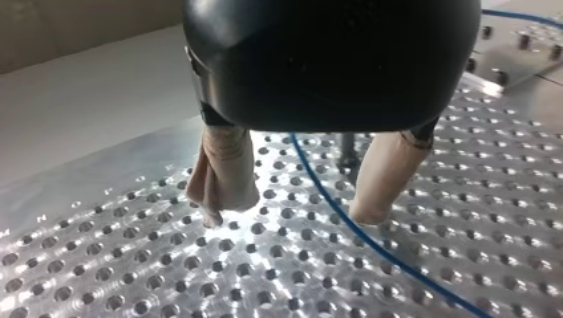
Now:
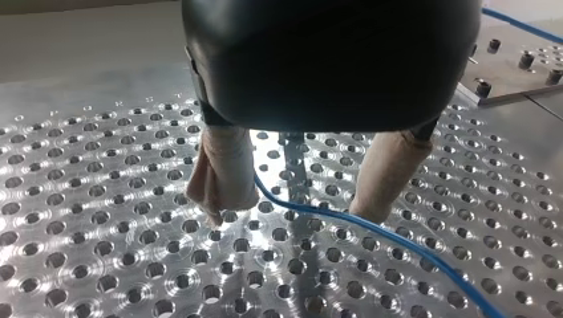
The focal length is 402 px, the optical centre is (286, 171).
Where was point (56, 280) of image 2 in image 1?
out of view
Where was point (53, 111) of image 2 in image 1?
[75, 203]
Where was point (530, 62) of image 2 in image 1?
[530, 41]
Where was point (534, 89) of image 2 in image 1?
[546, 67]
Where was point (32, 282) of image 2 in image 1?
out of view
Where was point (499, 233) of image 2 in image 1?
out of view
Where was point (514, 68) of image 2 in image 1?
[517, 49]
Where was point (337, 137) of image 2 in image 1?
hidden
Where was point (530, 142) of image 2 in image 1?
out of view
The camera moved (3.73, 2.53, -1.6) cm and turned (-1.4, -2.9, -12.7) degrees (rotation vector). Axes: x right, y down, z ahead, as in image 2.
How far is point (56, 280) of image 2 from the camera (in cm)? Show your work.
In image 1: out of view, so can't triangulate
Depth ≈ 17.3 cm
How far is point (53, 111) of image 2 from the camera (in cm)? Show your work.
In image 1: (75, 203)
Lens distortion: small
Without the rotation = (75, 203) rotated by (1.4, 2.9, 12.7) degrees = (99, 149)
Parallax in x = 99 - 53 = 46 px
Pixels from centre = 99 - 286 = -187 px
Depth = (focal length × move right - pixels from centre × move ahead) / parallax = (402 × 3.73 - (-187) × (-1.6)) / 46 = (1499.46 - 299.2) / 46 = 1200.26 / 46 = 26.1 cm
